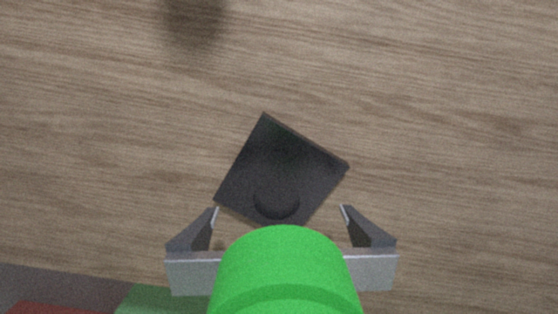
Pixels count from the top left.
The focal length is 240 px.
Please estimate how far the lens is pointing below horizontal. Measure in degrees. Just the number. 67
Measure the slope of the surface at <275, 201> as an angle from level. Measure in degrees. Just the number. 0
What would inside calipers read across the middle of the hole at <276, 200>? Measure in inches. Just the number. 1.5
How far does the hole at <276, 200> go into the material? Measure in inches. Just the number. 0.2
